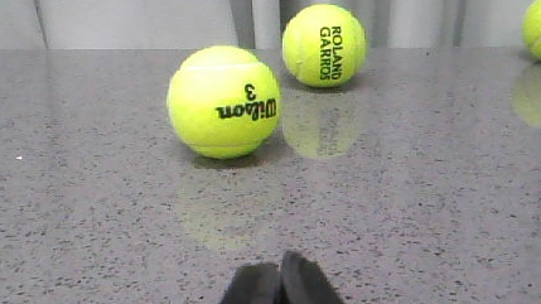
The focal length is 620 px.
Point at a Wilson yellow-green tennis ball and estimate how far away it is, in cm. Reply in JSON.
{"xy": [223, 96], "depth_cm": 34.7}
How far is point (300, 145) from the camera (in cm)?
40.3
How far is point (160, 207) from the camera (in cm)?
32.8
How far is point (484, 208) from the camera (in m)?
0.32
